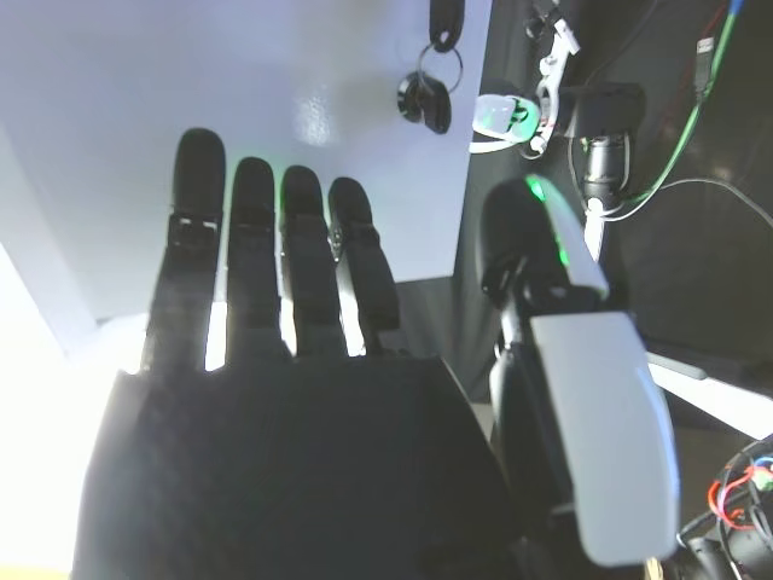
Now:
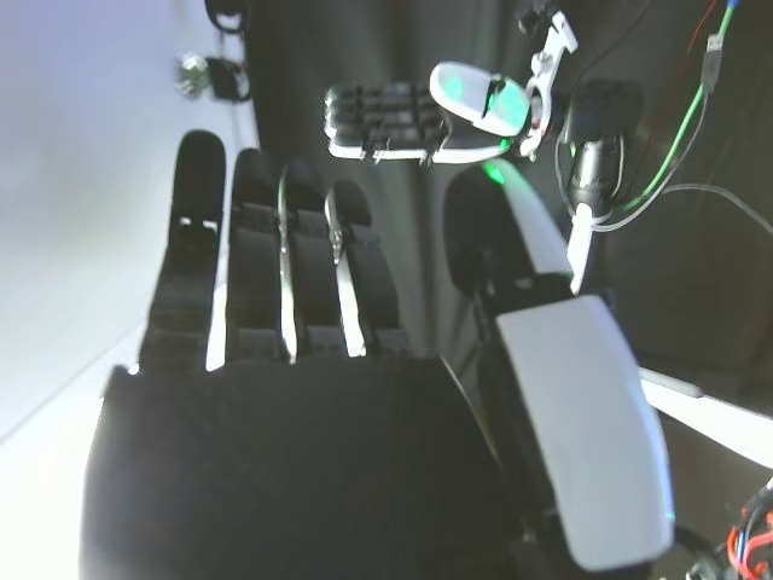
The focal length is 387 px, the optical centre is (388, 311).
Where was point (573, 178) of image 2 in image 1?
[585, 173]
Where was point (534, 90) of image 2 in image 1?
[544, 90]
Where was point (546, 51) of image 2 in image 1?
[553, 55]
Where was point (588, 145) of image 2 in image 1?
[596, 142]
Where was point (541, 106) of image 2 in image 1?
[550, 105]
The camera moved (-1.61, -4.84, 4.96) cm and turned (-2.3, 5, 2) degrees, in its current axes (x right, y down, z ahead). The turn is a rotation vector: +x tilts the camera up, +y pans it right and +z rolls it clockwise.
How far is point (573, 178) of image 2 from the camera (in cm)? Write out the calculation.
Match in image 1: (585, 173)
Lens distortion: small
Corrected for the turn = (585, 173) rotated by (2.3, -5, -2) degrees = (542, 155)
Shift in x = 542 - 573 = -31 px
Pixels from centre = 542 - 388 = 154 px
Depth = (focal length * move right - pixels from centre * move ahead) / shift = (387 * (-1.61) - 154 * 4.96) / (-31) = (-623.07 - 763.84) / (-31) = -1386.91 / (-31) = 44.7 cm
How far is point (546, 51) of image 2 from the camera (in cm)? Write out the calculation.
Match in image 1: (553, 55)
Lens distortion: too large to triangulate
Estimated depth ≈ 34.4 cm
